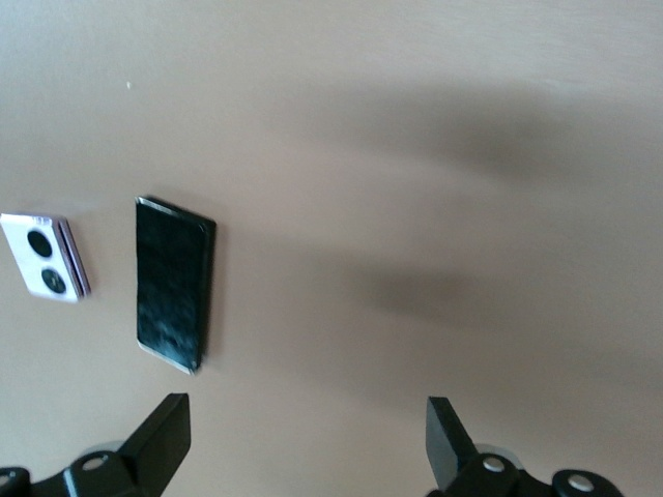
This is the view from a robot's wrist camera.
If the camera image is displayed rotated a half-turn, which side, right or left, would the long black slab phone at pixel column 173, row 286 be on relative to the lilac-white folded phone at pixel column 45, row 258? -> left
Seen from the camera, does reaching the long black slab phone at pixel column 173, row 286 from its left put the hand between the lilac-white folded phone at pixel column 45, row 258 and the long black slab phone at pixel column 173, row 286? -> yes
